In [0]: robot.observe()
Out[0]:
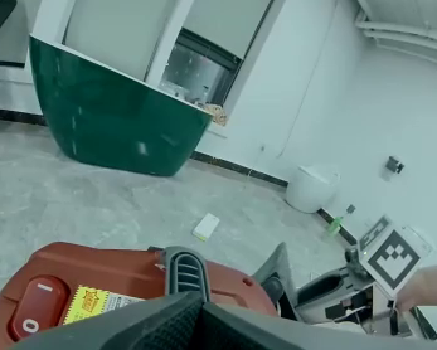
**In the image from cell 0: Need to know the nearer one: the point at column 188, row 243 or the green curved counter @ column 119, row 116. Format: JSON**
{"estimate": "point at column 188, row 243"}

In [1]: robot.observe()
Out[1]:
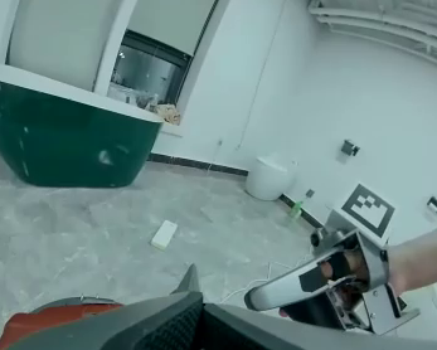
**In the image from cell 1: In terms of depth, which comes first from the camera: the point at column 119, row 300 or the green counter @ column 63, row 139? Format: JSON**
{"estimate": "point at column 119, row 300"}

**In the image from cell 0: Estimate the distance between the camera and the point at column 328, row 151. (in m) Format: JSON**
{"estimate_m": 2.54}

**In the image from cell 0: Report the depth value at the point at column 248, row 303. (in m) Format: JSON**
{"estimate_m": 0.14}

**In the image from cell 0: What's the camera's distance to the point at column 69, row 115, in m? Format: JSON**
{"estimate_m": 0.85}

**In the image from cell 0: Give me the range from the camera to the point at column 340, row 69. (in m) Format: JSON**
{"estimate_m": 2.28}

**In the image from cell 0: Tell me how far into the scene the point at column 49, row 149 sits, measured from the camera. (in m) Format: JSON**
{"estimate_m": 1.00}

